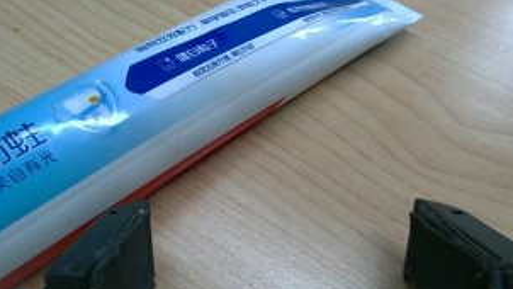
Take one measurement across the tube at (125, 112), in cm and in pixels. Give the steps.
Physical size ≈ 3.7 cm
Endpoints: (98, 66), (167, 181)
Apparent size = √((167 − 98)² + (181 − 66)²) = 134 px
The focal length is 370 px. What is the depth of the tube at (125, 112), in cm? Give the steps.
Depth = focal length × physical size / apparent size = 370 × 3.7 / 134 = 10.2 cm
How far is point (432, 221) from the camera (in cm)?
8.0
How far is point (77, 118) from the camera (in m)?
0.09
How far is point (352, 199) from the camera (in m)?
0.12
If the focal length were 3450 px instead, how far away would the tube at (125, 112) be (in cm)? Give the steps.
Depth = focal length × physical size / apparent size = 3450 × 3.7 / 134 = 95.3 cm
